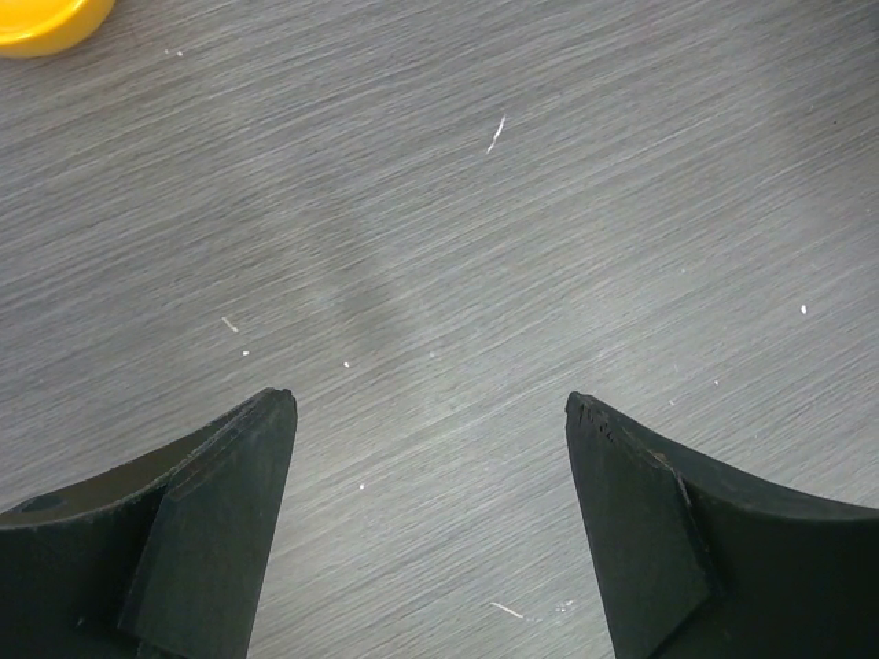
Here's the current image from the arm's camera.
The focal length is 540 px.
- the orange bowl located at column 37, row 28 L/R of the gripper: left
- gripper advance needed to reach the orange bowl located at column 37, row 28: 15 centimeters
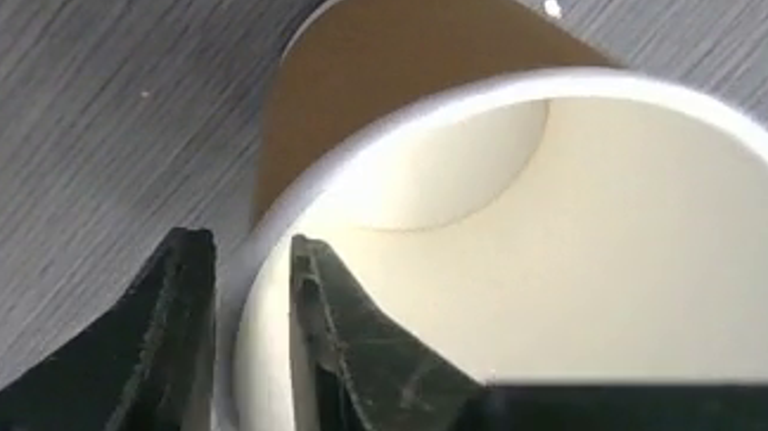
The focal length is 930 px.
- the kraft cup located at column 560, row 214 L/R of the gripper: right
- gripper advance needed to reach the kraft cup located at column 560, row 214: 3 centimeters
